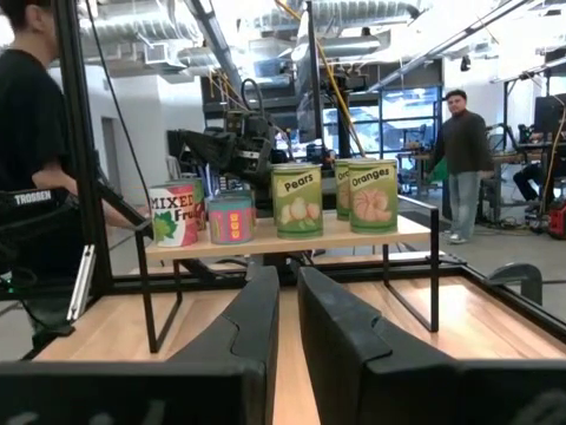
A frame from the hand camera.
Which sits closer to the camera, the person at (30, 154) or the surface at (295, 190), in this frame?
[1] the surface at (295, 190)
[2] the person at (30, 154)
1
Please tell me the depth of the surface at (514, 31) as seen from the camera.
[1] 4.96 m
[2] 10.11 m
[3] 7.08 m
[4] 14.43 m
1
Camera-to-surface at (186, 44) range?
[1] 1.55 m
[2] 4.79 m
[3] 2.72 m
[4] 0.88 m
2
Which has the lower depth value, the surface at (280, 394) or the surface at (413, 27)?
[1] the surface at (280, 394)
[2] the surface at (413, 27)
1
